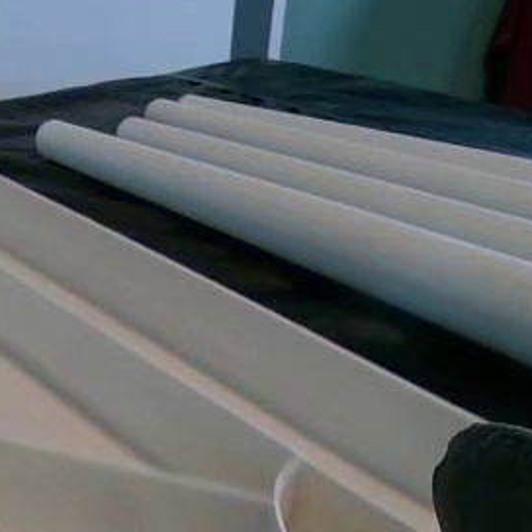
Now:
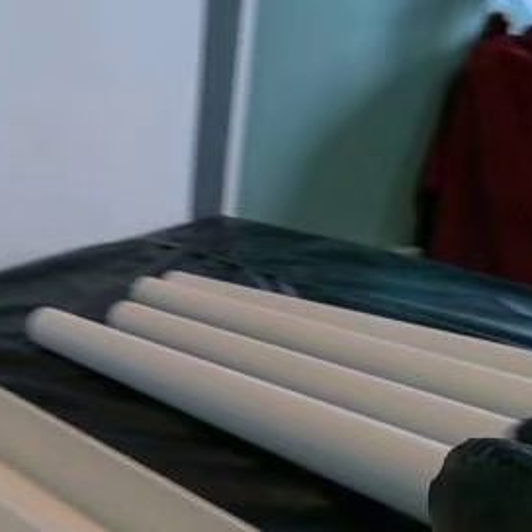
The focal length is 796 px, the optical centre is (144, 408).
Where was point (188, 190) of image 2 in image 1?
[233, 37]
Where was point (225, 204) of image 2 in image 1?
[271, 50]
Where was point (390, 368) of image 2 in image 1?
[380, 169]
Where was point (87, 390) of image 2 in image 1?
[82, 187]
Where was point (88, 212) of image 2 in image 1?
[125, 52]
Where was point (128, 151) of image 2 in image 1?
out of view
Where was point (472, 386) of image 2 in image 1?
[457, 181]
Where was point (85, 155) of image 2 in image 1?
out of view
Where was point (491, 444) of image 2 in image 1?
on the gripper
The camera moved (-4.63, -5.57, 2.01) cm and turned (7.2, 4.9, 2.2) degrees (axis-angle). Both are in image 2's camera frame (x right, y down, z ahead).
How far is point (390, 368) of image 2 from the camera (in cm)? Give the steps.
In image 1: (380, 169)
Lens distortion: small
With the camera's turn undone = (380, 169) rotated by (-7.2, -4.9, -2.2) degrees = (295, 271)
Disparity in y = 271 - 368 = -97 px
Pixels from centre = 271 - 408 = -137 px
Depth = (focal length * move down - pixels from centre * move ahead) / disparity = (796 * (-5.57) - (-137) * 2.01) / (-97) = (-4433.72 - (-275.37)) / (-97) = -4158.35 / (-97) = 42.9 cm
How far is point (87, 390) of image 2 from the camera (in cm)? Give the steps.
In image 1: (82, 187)
Lens distortion: small
With the camera's turn undone = (82, 187) rotated by (-7.2, -4.9, -2.2) degrees = (9, 294)
Disparity in y = 294 - 390 = -96 px
Pixels from centre = 294 - 408 = -114 px
Depth = (focal length * move down - pixels from centre * move ahead) / disparity = (796 * (-5.57) - (-114) * 2.01) / (-96) = (-4433.72 - (-229.14)) / (-96) = -4204.58 / (-96) = 43.8 cm
